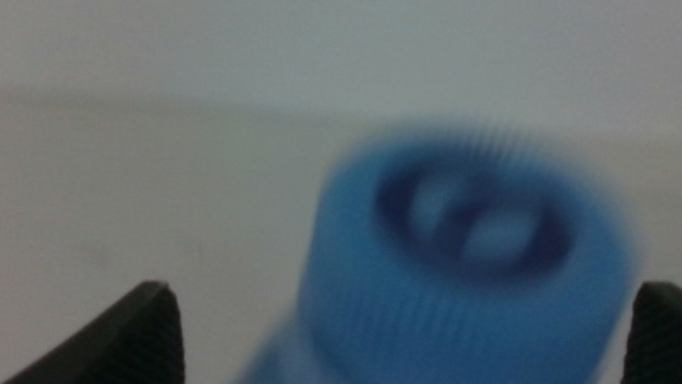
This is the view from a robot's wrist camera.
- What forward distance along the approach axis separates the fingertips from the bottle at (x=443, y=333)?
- 4.6 in.
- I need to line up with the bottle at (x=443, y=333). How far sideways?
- Right: 0.8 in.
